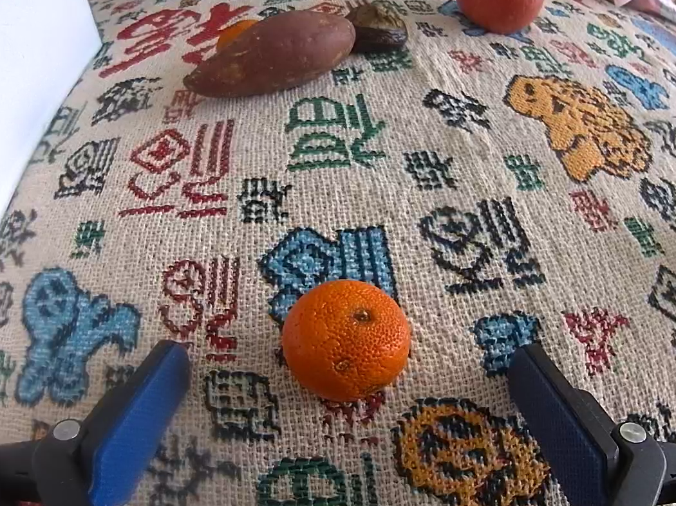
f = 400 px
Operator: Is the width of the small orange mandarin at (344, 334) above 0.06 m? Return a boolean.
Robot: False
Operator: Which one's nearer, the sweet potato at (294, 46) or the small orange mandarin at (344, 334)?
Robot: The small orange mandarin
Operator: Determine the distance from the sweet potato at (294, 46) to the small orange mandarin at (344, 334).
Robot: 14.2 cm
